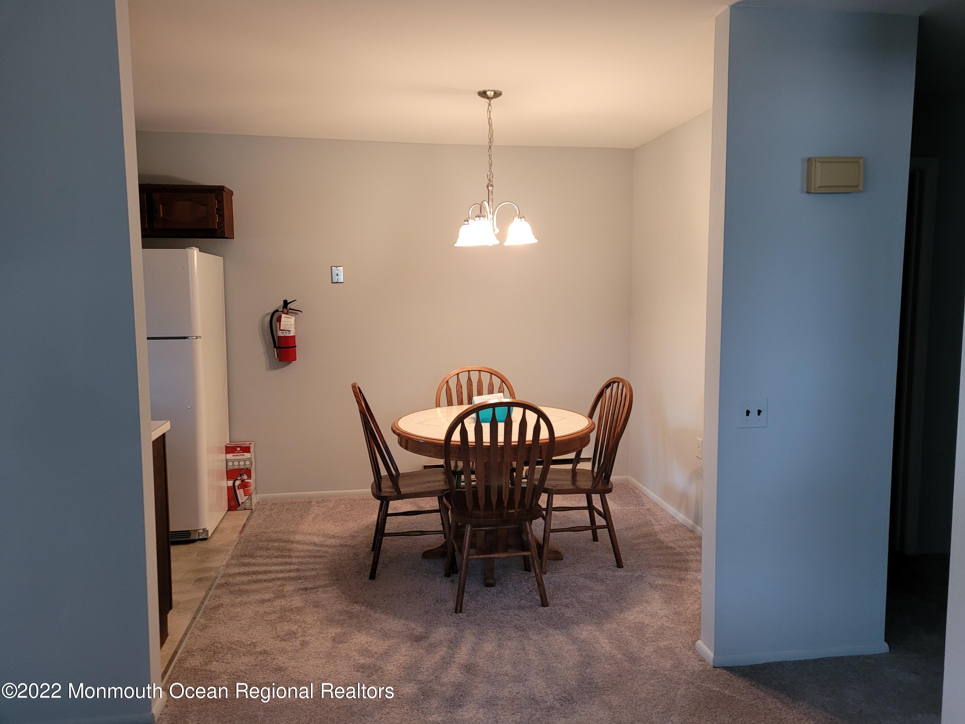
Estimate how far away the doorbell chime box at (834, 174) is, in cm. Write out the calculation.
Edges: (806, 174), (863, 174)
Real size ≈ 20.7 cm
Size in pixels = 863 - 806 = 57 px
Focal length ≈ 720 px
Depth = focal length * real size / size in pixels = 720 * 20.7 / 57 = 261.5 cm
